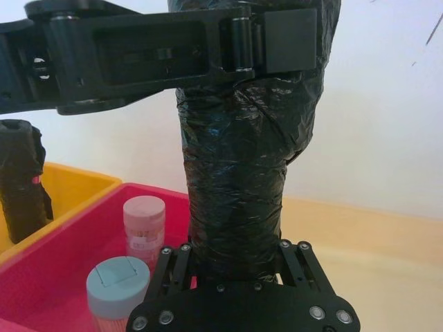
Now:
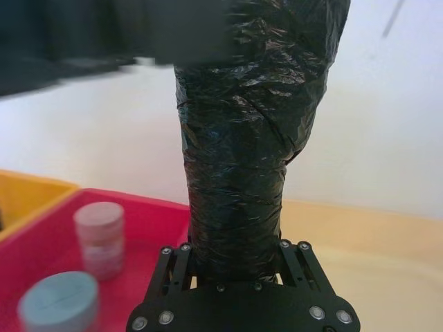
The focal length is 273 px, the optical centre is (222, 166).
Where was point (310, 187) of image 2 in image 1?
[342, 188]
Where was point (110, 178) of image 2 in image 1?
[147, 174]
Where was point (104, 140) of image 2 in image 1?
[143, 138]
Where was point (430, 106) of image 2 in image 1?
out of view
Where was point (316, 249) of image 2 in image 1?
[347, 249]
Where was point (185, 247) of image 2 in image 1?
on the gripper
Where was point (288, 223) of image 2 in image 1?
[320, 222]
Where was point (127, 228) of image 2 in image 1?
[166, 221]
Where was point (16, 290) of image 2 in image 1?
[72, 272]
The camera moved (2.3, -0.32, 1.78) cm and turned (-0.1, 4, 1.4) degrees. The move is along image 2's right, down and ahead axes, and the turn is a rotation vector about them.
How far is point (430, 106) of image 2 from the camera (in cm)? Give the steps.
Match in image 1: out of view, so can't triangulate
Depth by eye ≈ 34.9 cm
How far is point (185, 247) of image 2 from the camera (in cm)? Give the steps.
Match in image 1: it moves with the camera, so can't triangulate
Depth by eye ≈ 14.9 cm
